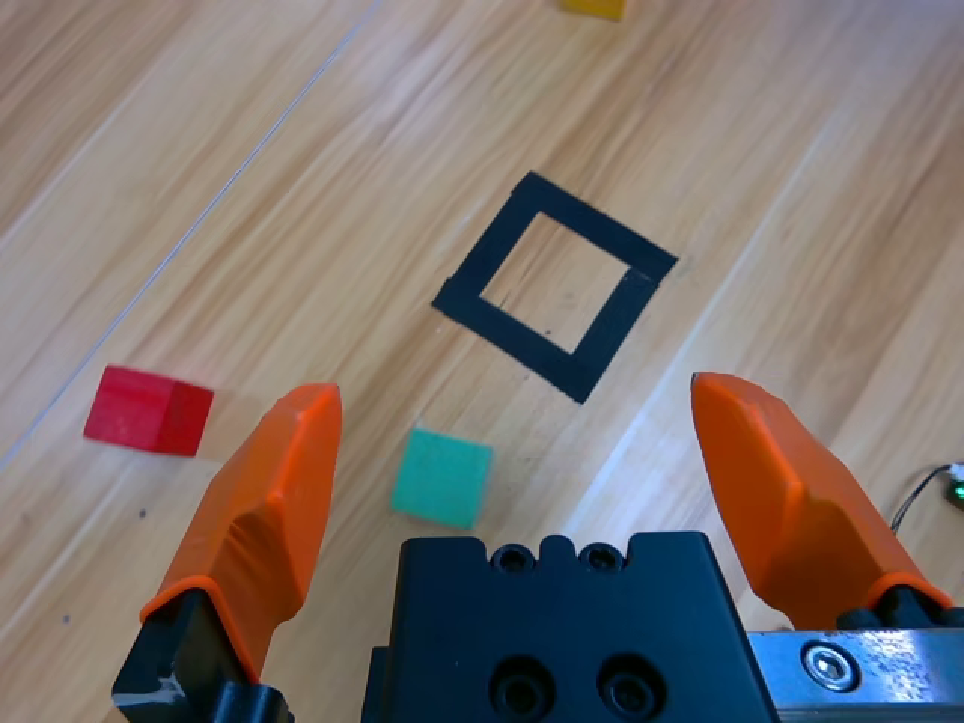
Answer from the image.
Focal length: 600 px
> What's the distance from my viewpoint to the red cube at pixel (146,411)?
299 mm.
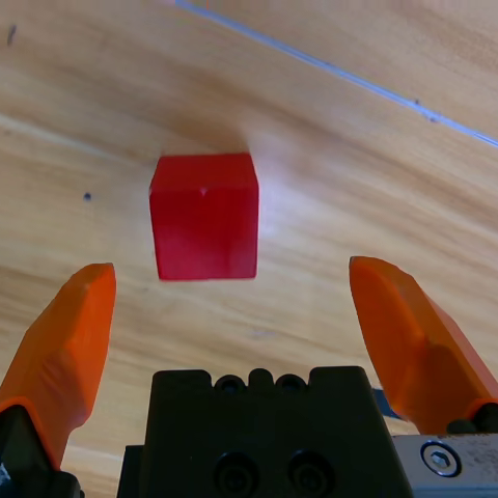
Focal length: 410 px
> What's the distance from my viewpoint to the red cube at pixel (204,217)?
150 mm.
